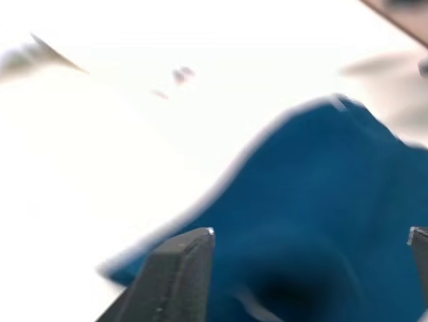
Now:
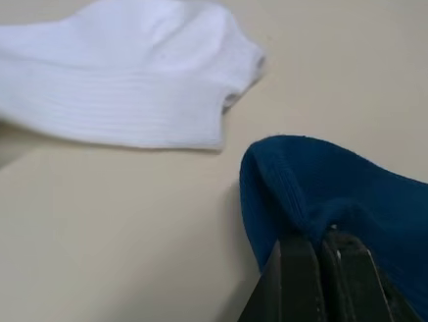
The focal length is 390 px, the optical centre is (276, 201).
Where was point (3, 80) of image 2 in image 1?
[59, 33]
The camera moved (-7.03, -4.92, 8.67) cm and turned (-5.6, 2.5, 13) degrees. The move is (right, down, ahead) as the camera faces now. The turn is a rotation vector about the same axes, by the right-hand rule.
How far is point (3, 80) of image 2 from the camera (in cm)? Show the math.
Match in image 1: (59, 33)
Lens distortion: small
Without the rotation = (59, 33) rotated by (5.6, -2.5, -13) degrees = (-13, 41)
Disparity in y = 41 - 80 = -39 px
Pixels from centre = 41 - 201 = -160 px
Depth = (focal length * move down - pixels from centre * move ahead) / disparity = (390 * (-4.92) - (-160) * 8.67) / (-39) = (-1918.8 - (-1387.2)) / (-39) = -531.6 / (-39) = 13.6 cm
